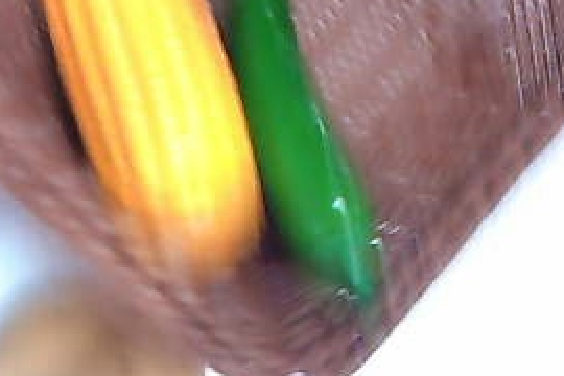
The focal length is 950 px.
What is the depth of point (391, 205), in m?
0.372
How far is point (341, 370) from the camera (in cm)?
30.8
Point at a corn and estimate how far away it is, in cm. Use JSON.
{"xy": [151, 84], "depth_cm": 28.8}
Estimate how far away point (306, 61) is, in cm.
37.7
